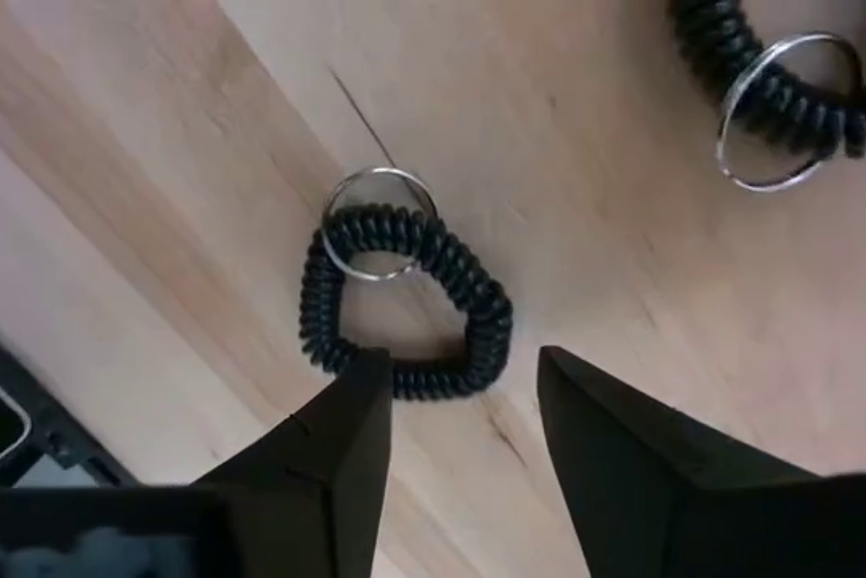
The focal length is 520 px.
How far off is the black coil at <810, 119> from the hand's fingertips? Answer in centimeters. ~7.2 centimeters
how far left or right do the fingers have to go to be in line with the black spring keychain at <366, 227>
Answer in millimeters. left 23 millimeters
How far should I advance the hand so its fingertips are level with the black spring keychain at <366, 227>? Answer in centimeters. ~1.3 centimeters
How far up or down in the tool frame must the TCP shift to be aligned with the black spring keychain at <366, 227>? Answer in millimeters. up 28 millimeters
